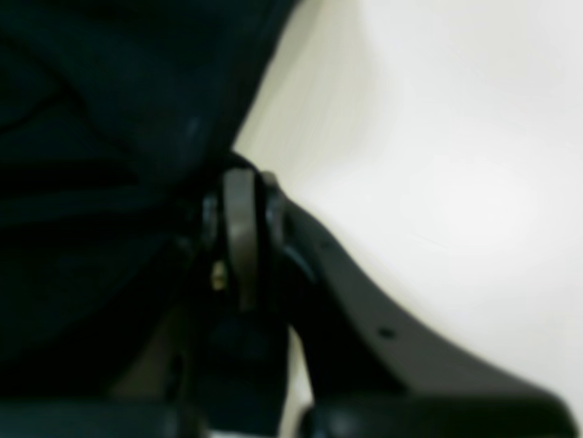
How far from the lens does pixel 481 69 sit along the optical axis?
13.3cm

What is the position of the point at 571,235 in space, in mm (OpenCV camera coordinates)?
(106, 6, 139)

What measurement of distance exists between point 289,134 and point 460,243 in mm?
80

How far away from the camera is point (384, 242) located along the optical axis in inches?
5.55

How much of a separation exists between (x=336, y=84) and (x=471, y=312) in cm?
10.7

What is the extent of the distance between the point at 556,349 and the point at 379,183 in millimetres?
97

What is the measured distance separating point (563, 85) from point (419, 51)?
0.054 meters

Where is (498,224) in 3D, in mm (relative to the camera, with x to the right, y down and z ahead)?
(80, 2, 139)

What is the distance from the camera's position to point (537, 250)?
140 millimetres

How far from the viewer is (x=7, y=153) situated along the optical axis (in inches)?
5.09

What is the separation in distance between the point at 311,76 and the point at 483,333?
125 millimetres

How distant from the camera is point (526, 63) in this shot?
0.133 m

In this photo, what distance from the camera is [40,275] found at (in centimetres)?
13.9

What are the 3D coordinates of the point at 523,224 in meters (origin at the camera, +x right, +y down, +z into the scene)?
(0.089, 0.002, 0.139)

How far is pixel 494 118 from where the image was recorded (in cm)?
13.5

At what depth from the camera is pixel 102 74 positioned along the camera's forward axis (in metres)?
0.122

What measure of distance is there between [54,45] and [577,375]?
0.806 feet

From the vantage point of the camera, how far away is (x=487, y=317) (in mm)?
144
